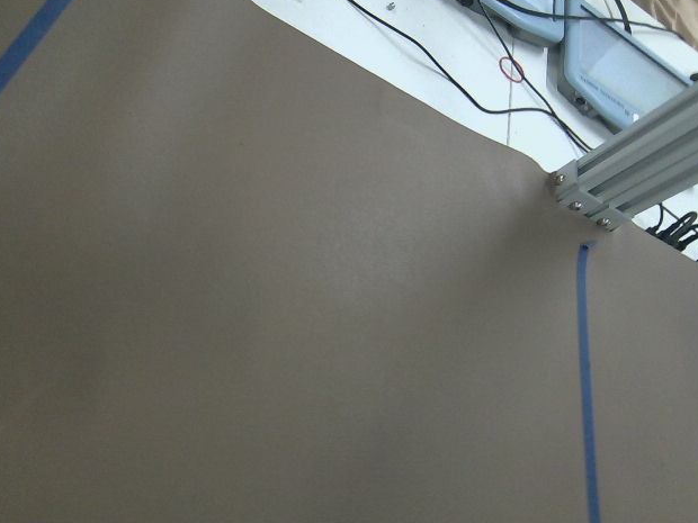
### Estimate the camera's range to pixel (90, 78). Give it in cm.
28.7

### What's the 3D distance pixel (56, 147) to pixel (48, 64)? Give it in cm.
5.1

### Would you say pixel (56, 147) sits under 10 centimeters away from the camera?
no

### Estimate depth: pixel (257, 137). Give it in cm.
32.3

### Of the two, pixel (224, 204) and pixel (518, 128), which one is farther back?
pixel (518, 128)

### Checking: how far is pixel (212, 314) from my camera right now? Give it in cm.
26.6

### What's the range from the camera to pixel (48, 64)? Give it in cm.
27.8

